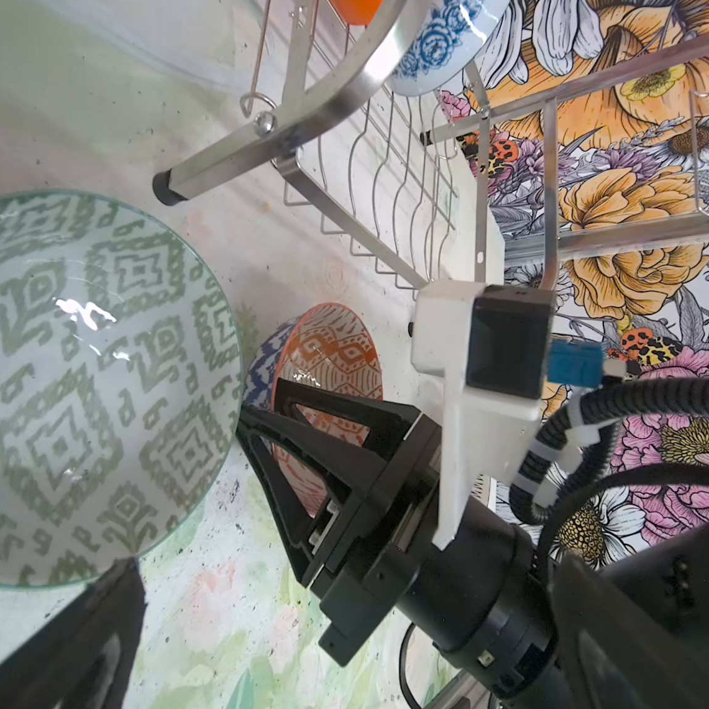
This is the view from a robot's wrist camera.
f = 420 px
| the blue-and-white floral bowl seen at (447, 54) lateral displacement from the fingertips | 6.9 cm to the right |
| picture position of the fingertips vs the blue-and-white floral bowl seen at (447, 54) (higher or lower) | lower |
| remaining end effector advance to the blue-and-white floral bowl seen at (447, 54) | 27.2 cm |
